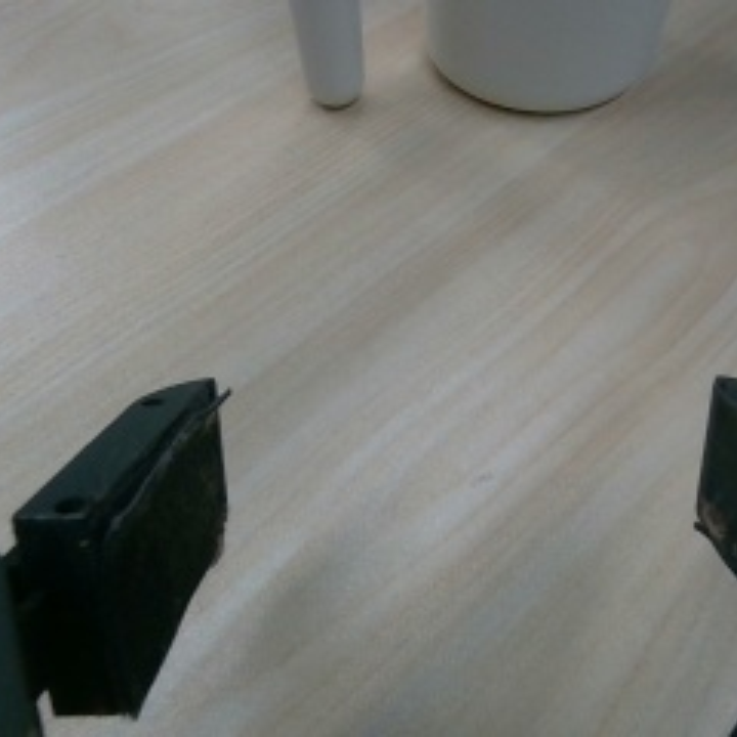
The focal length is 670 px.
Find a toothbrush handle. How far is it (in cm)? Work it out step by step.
Pixel: (330, 53)
Opposite edges: (301, 55), (360, 52)
Apparent size = sqrt((360 - 301)**2 + (55 - 52)**2) = 59 px
Actual size ~ 1.6 cm
Distance = focal length * actual size / apparent size = 670 * 1.6 / 59 = 18.2 cm
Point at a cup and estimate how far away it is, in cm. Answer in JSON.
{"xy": [545, 47], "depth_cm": 17.4}
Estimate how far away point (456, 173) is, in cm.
18.2
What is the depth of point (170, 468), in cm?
7.7
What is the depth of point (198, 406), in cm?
8.9
